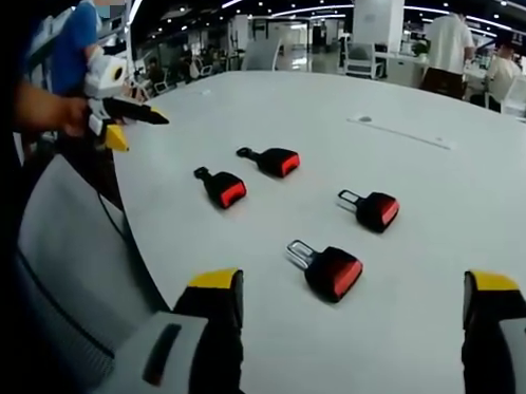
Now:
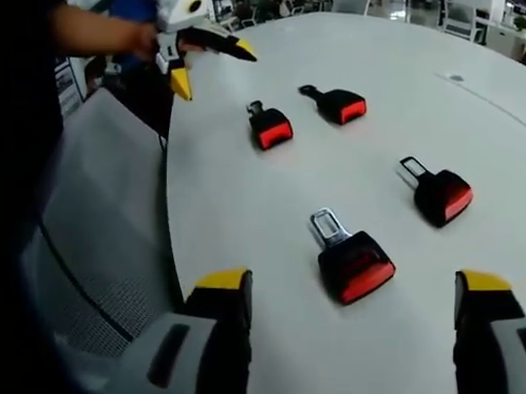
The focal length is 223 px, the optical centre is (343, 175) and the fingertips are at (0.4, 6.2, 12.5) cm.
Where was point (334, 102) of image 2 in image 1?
[272, 160]
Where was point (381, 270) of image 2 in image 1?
[354, 268]
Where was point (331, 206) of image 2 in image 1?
[298, 237]
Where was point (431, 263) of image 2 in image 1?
[384, 257]
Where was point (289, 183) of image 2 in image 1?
[256, 229]
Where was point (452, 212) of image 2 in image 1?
[387, 220]
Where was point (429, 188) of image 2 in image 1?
[365, 207]
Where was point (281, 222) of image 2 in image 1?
[261, 258]
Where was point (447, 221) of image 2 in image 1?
[385, 227]
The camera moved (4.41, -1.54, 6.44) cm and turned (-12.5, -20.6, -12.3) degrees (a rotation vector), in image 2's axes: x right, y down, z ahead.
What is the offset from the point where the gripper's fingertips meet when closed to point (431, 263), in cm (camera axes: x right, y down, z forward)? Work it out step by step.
In image 1: (384, 257)
Lens distortion: too large to triangulate
Depth ≈ 17.6 cm
Right of the camera ≈ 7.8 cm
Down from the camera ≈ 7.8 cm
Offset = (right, down, depth) − fingertips = (7.8, 7.8, 17.6) − (0.4, 6.2, 12.5) = (7.4, 1.6, 5.1) cm
Between the fingers? no
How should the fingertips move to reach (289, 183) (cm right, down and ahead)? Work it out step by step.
In image 1: (256, 229)
Lens distortion: too large to triangulate
Depth ≈ 24.5 cm
Right of the camera = (x − centre x) × depth ÷ focal length = (289 − 343) × 24.5 ÷ 223 = -5.9 cm
Down from the camera = (y − centre y) × depth ÷ focal length = (183 − 175) × 24.5 ÷ 223 = 0.9 cm
Offset = (right, down, depth) − fingertips = (-5.9, 0.9, 24.5) − (0.4, 6.2, 12.5) = (-6.3, -5.3, 12.0) cm
Between the fingers? no
